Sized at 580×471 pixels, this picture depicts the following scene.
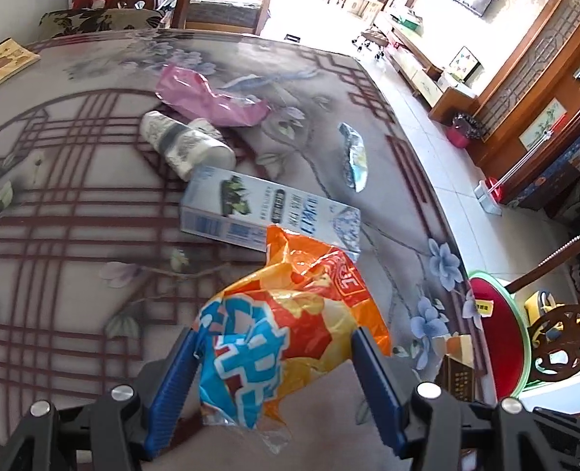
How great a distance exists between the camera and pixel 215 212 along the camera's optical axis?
224 millimetres

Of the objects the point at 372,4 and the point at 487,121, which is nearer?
the point at 487,121

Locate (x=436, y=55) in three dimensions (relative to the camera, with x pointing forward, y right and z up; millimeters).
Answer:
(2429, 1508, 1861)

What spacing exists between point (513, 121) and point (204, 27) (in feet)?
7.609

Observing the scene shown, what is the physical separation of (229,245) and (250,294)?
0.142 m

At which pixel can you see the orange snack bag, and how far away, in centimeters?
[294,326], 10.8 centimeters

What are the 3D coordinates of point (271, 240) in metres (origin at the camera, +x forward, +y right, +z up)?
(0.161, -0.010, -0.003)

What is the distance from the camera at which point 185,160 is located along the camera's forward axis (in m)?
0.242

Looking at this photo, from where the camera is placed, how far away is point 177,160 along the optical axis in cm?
24.4

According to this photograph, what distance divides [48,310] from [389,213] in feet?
1.159

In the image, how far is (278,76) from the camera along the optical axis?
0.430 m

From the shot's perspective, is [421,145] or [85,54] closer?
[85,54]

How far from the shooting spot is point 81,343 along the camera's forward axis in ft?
0.572

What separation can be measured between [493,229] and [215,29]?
2318 mm

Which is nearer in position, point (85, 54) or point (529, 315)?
point (85, 54)

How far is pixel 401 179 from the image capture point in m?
0.379

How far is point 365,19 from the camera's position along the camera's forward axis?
3.500 m

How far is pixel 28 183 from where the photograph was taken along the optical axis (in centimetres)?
22.0
